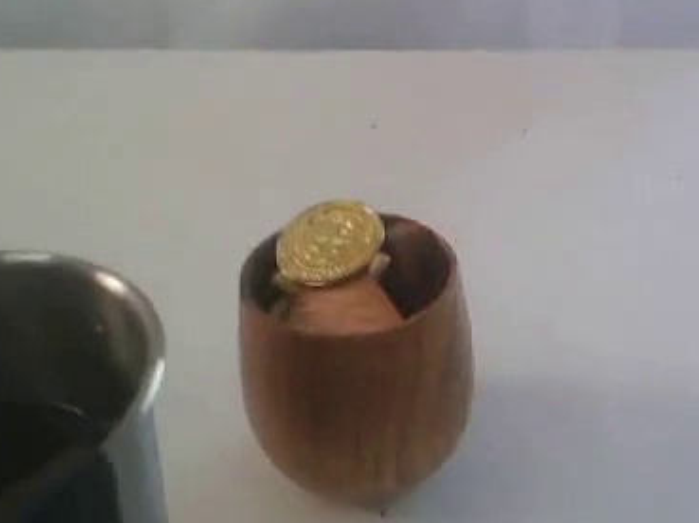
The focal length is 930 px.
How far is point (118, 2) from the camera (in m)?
0.653
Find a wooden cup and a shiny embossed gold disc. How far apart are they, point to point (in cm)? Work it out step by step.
Wooden cup: pixel (355, 415), depth ≈ 26.1 cm
Shiny embossed gold disc: pixel (334, 241), depth ≈ 28.9 cm
Offset across the image ≈ 5.1 cm
Depth offset = 28.9 - 26.1 = 2.8 cm
Distance = sqrt(offset across the image^2 + depth offset^2) = sqrt(5.1^2 + 2.8^2) = 5.8 cm
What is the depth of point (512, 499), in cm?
31.0
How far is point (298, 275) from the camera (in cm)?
27.7
